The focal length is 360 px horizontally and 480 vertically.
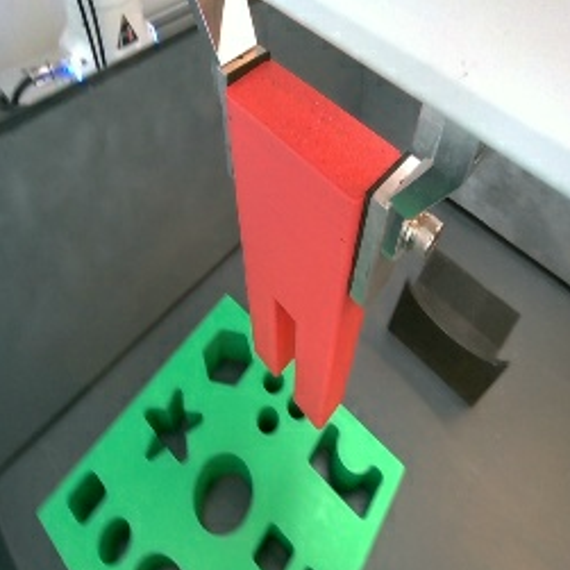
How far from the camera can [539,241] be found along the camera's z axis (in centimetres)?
52.1

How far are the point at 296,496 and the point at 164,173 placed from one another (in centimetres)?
31.7

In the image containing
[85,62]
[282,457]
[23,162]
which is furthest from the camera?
[85,62]

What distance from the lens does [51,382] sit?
1.224 feet

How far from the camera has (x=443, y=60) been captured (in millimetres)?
71

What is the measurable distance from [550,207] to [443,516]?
0.38 metres

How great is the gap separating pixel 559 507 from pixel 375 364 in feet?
0.69

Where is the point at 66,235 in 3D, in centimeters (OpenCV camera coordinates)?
(-23.5, -4.0, 37.7)

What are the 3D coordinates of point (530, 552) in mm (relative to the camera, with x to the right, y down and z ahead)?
(240, 197, 348)

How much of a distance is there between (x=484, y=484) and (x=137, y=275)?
1.398 ft

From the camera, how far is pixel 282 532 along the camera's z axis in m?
0.30

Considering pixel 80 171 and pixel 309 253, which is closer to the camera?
pixel 309 253

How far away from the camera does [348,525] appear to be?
304 millimetres

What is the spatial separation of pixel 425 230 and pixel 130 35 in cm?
59.4

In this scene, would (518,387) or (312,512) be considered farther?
(518,387)

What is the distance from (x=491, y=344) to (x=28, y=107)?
567 millimetres

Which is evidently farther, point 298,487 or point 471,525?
point 471,525

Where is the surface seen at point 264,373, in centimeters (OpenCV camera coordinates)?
(-2.1, 6.8, 36.6)

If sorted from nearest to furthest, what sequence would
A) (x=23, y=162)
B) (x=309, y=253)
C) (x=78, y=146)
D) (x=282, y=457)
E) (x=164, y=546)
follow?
(x=309, y=253)
(x=164, y=546)
(x=282, y=457)
(x=23, y=162)
(x=78, y=146)

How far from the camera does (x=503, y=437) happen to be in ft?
1.32

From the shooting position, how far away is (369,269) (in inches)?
4.88

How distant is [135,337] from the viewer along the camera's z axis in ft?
1.39

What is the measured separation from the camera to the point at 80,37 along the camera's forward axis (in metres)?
0.54
